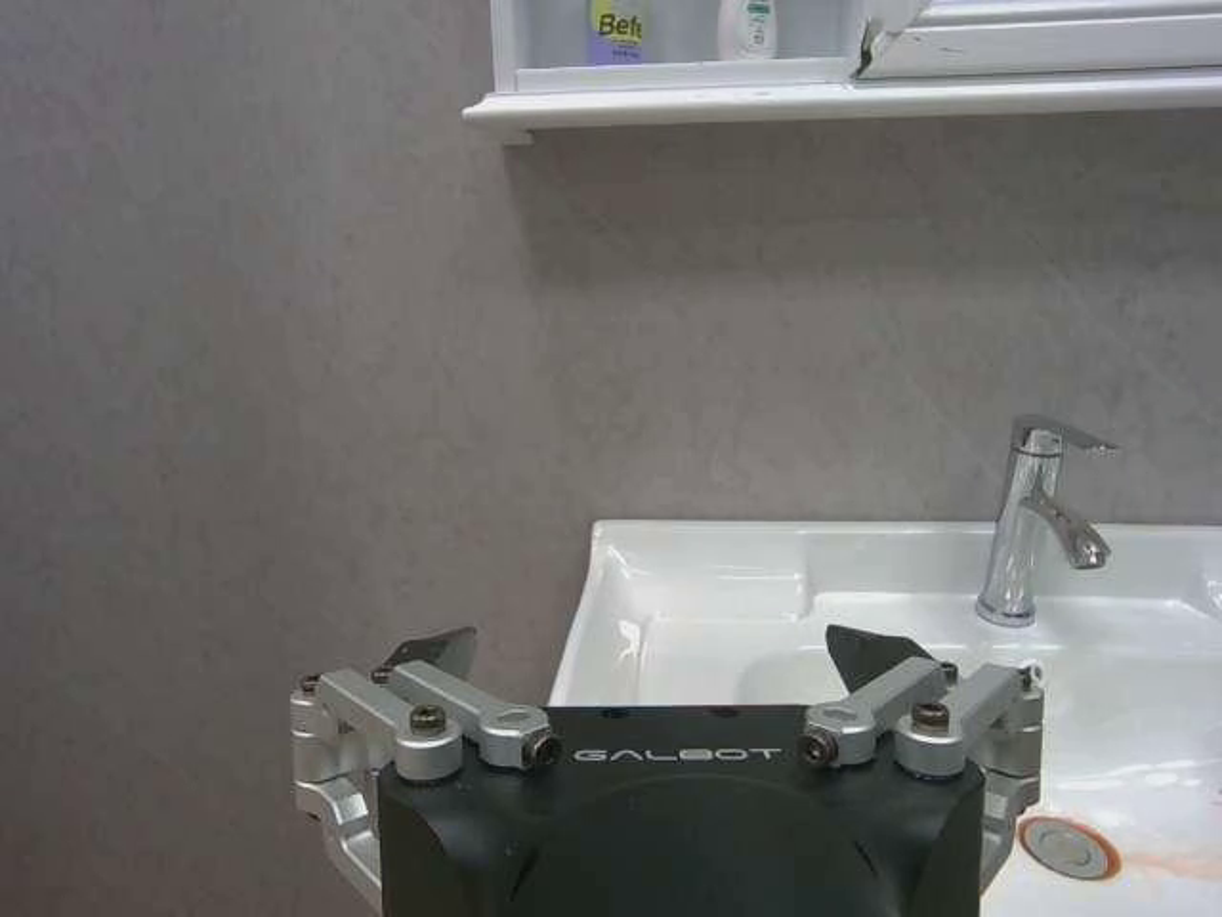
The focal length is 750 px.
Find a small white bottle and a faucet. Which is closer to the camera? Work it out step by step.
Small white bottle: pixel (739, 37), depth ~ 56.6 cm
Faucet: pixel (1033, 511), depth ~ 62.8 cm
Comparison: 56.6 < 62.8
Closer: small white bottle
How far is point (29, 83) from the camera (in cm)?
69.9
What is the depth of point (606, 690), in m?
0.579
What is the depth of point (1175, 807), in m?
0.604
